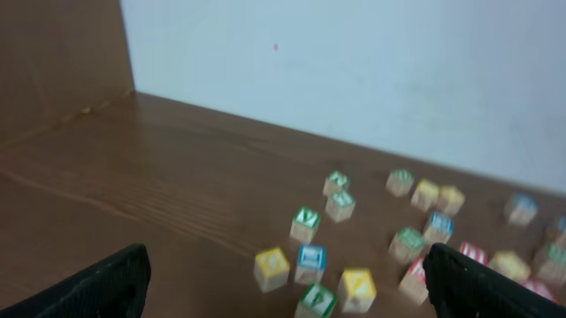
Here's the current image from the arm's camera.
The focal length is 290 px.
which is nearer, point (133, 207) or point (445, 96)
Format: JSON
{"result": "point (133, 207)"}
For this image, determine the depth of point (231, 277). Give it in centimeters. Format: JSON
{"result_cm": 32.7}
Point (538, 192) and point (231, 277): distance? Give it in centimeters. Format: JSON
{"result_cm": 60.9}
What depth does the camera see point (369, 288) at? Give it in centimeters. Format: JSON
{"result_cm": 30.5}
